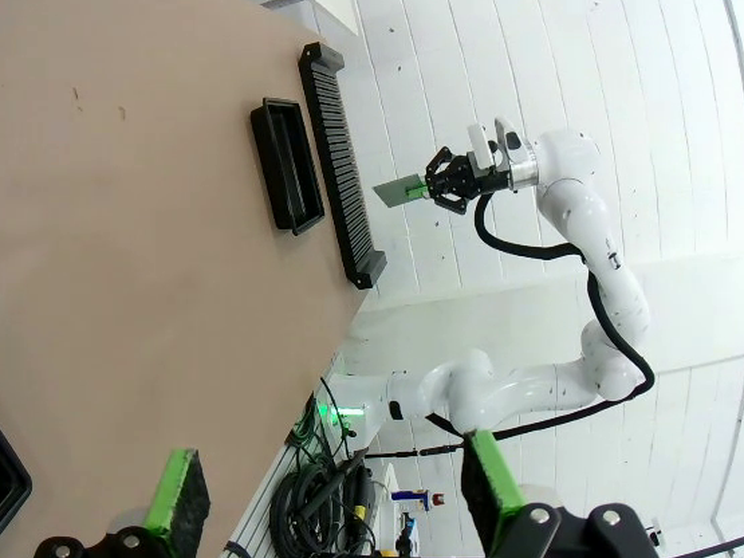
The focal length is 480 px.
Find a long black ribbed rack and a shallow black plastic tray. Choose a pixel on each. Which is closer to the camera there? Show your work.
Long black ribbed rack: at (319, 62), depth ~ 83.2 cm
Shallow black plastic tray: at (282, 169), depth ~ 61.0 cm
Compare the depths: 61.0 < 83.2
Answer: shallow black plastic tray
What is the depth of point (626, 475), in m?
2.185
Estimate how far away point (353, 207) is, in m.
0.968
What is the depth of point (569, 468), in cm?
224.6
